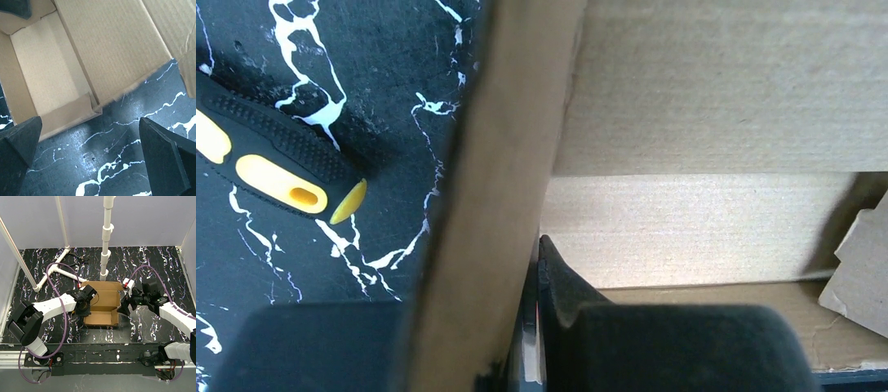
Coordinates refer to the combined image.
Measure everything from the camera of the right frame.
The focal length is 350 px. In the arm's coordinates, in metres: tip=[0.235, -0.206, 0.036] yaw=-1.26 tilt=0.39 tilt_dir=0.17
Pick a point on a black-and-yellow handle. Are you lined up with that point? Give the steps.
Black-and-yellow handle: at (278, 163)
Spot straight below the gripper: (528, 220)
Offset right in the image ~ -0.085 m
Offset up in the image ~ 0.041 m
Image right, in the arm's axes = (cos(yaw), sin(yaw)) = (cos(-1.26), sin(-1.26)) = (0.306, -0.952)
Image up, in the arm's axes = (-sin(yaw), cos(yaw)) = (0.952, 0.306)
Move = offset right * image right + offset up * image up = -0.085 * (0.306, -0.952) + 0.041 * (0.952, 0.306) = (0.013, 0.093) m
Goal = tip + move = (0.235, -0.206) + (0.013, 0.093) = (0.248, -0.113) m
Distance to move = sqrt(0.013**2 + 0.093**2) = 0.094 m
Lined up (within 0.02 m)? 0.094 >= 0.02, so no
